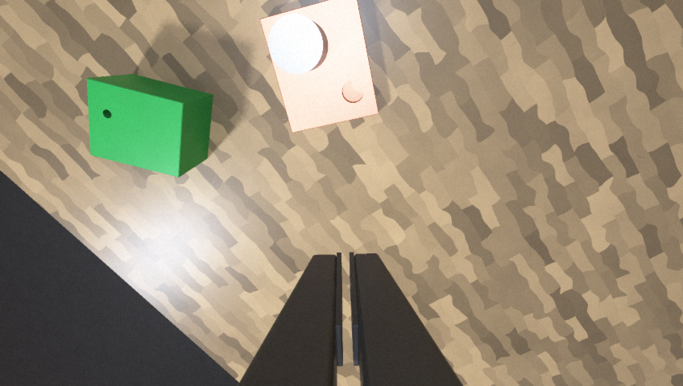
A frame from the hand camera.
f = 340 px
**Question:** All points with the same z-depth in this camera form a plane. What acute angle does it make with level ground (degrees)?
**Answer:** 23

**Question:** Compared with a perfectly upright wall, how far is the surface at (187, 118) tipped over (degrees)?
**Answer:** 0

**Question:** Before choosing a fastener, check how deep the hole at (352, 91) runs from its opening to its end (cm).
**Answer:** 0.9

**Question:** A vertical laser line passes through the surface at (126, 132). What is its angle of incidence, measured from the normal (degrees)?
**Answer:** 0

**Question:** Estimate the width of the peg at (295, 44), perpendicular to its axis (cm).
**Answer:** 3.6

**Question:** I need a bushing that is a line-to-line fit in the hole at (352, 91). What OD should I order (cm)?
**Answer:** 1.7

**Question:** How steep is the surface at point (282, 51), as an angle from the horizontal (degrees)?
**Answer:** 0

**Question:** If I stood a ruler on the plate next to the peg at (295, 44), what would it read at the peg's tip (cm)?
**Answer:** 3.3

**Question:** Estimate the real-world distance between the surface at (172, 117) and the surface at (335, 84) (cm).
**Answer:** 12.2

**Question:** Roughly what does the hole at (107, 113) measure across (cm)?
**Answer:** 0.6

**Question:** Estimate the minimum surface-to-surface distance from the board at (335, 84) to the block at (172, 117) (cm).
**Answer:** 6.0

